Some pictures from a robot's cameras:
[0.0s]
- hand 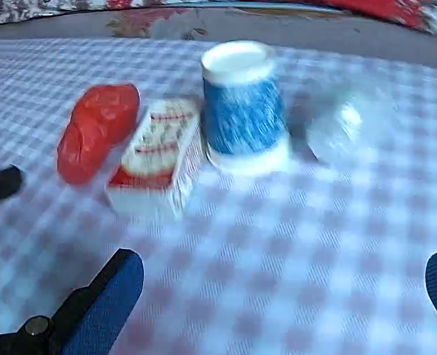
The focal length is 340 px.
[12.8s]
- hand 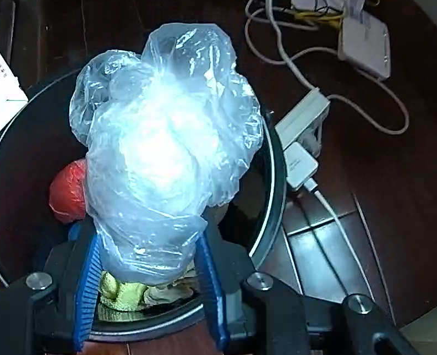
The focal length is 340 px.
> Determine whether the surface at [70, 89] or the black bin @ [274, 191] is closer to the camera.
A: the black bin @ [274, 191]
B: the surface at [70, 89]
A
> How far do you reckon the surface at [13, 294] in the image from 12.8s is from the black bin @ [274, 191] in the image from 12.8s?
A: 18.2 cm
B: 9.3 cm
A
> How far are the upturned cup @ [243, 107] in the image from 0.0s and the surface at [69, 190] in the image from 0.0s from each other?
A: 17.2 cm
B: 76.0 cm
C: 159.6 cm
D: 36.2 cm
A
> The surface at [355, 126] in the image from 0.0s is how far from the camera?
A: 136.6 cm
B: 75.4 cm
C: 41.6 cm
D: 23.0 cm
D
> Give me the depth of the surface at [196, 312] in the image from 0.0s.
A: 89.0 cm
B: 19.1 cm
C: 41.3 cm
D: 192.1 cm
B
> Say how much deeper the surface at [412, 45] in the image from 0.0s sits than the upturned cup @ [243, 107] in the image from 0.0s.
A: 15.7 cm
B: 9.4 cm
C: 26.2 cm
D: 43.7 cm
A
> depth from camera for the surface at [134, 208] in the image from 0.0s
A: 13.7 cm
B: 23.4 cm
B
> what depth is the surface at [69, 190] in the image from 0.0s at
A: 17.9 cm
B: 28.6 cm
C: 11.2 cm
B
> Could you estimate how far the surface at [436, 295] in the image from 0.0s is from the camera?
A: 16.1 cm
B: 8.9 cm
B
